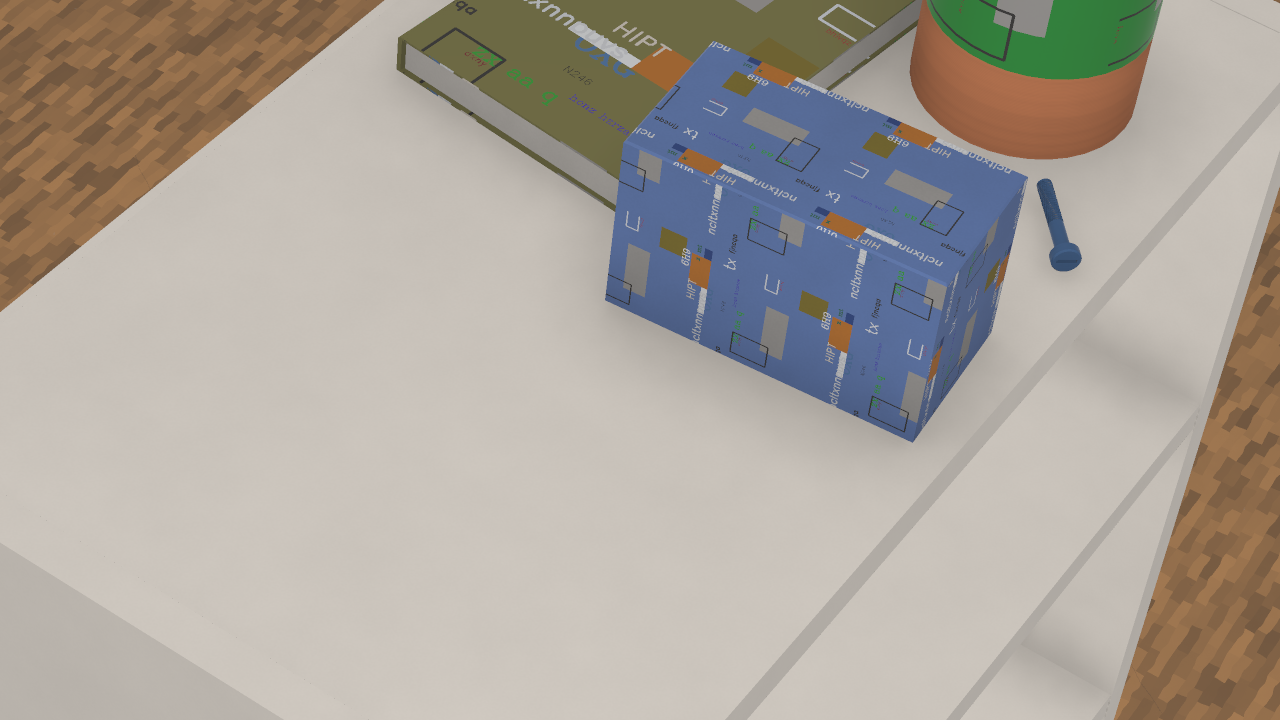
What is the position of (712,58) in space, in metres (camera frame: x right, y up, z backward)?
(0.025, 0.105, -1.156)

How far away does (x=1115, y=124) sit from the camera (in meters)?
1.26

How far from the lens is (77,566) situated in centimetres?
107.1

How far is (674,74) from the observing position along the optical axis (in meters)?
1.24

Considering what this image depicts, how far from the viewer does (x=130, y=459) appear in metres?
1.11

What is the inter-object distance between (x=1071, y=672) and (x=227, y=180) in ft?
1.92

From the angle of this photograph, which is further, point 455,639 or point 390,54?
point 390,54

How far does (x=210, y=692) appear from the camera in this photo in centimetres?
105.3

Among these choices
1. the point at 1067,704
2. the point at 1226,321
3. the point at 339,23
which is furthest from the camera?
the point at 339,23

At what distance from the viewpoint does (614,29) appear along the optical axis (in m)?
1.26

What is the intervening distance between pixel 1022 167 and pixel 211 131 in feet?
6.62

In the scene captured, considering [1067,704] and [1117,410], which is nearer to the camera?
[1117,410]

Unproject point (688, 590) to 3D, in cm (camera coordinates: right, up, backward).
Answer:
(1.6, -7.5, -108.8)

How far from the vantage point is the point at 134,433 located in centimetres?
111.4

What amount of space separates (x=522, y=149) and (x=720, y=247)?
126 millimetres

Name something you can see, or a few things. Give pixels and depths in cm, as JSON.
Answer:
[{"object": "bolt", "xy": [1062, 248], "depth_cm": 120.2}]

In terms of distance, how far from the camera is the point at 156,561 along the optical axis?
1.08 meters

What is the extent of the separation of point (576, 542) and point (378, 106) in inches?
8.76
